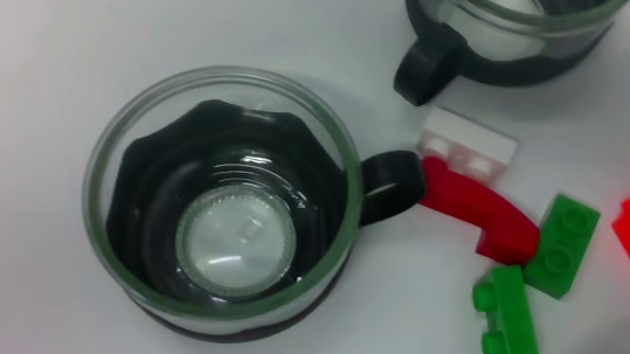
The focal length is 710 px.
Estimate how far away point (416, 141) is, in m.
0.258
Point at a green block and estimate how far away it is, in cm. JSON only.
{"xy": [511, 318], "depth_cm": 22.6}
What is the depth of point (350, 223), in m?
0.193
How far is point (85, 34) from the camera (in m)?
0.269
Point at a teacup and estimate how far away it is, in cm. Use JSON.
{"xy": [226, 206], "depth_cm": 24.3}
